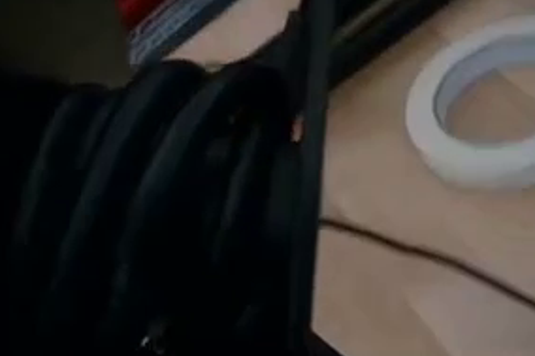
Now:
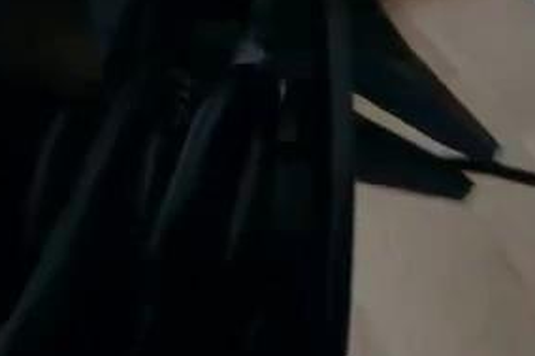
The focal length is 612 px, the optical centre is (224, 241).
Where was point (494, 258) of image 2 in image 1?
out of view
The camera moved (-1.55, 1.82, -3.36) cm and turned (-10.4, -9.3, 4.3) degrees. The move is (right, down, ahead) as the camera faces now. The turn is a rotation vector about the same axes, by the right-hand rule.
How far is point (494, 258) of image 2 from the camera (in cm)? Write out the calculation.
Match in image 1: out of view, so can't triangulate
Estimated depth ≈ 33.8 cm
